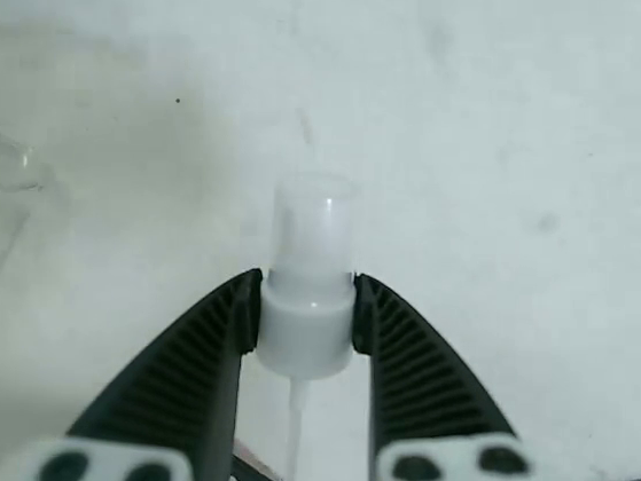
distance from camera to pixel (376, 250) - 7.9 inches.
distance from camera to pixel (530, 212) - 7.8 inches.
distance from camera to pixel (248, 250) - 8.1 inches.
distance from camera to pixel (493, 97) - 7.2 inches.
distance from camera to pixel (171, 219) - 7.9 inches.
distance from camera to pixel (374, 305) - 4.9 inches.
